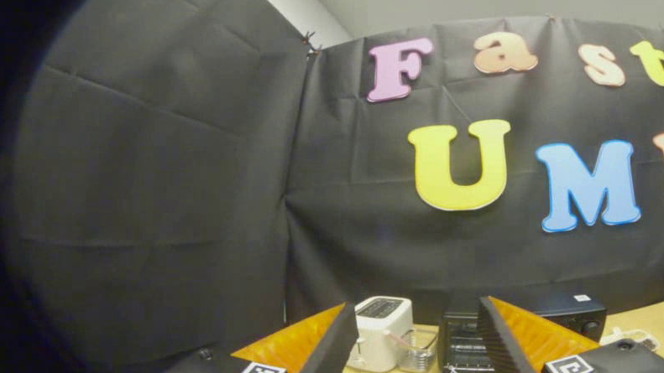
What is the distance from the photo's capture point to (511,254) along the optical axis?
2.134 ft

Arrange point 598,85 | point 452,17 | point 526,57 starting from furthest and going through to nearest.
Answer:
point 452,17 → point 526,57 → point 598,85

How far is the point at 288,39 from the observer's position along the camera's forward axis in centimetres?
118.3

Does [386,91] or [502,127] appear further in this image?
[386,91]

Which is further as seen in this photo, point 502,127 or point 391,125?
point 391,125

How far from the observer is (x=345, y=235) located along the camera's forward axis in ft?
3.152

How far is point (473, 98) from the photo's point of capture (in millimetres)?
825

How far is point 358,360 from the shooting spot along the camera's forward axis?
1.664ft

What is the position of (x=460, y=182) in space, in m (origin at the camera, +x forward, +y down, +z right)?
(0.789, -0.015, 0.409)

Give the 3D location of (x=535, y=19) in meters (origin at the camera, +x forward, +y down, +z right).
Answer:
(0.733, -0.910, 0.850)

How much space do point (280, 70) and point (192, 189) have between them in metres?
0.734

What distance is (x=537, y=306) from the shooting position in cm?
38.7

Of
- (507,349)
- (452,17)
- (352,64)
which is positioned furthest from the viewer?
(452,17)

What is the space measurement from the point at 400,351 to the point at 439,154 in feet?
2.297

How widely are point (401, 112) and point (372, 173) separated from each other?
0.967 feet

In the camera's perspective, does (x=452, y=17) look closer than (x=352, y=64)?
No

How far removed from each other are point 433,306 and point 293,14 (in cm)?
244.3

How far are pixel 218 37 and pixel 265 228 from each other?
84.5cm

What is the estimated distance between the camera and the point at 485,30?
2.843 ft

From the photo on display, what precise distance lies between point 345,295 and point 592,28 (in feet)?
5.694

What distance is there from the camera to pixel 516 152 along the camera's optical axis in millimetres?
702

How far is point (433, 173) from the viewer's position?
0.834 metres

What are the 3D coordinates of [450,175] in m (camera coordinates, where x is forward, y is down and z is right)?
(0.811, -0.041, 0.383)
